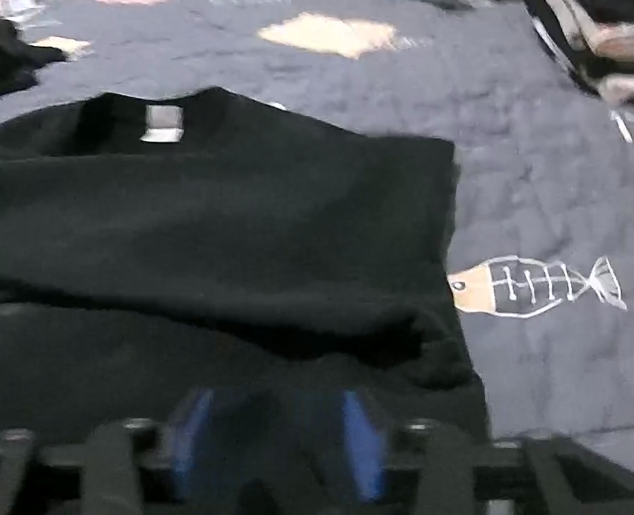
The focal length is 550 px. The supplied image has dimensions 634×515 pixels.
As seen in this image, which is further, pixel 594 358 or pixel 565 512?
pixel 594 358

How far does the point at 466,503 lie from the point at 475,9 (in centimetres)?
111.6

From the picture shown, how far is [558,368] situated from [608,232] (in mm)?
159

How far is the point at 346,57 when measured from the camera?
0.759 meters

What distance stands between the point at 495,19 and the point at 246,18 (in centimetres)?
47.4

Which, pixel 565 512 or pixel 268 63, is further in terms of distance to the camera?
pixel 268 63

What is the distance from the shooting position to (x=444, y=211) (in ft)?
1.253

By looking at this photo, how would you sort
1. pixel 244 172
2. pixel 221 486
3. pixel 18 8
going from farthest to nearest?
pixel 18 8 → pixel 244 172 → pixel 221 486

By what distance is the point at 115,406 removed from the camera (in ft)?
0.837

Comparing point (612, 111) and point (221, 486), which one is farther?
point (612, 111)

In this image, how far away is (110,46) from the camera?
2.906 feet

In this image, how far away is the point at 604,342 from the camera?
0.293 metres

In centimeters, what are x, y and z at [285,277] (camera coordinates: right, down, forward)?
(-1.8, 1.2, 32.1)

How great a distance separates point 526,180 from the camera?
1.466ft

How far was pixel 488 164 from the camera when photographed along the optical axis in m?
0.472

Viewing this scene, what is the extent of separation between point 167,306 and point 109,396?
0.062m

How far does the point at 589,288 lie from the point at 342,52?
0.569m

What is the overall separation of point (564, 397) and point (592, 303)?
0.281 feet

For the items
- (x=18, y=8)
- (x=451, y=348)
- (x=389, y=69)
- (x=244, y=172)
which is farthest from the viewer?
(x=18, y=8)

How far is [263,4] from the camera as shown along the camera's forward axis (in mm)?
1065

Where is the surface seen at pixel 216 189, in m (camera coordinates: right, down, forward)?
(-0.075, -0.052, 0.407)

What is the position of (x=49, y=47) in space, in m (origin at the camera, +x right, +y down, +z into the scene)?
(-0.482, -0.389, 0.870)

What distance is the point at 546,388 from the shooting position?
0.271 m
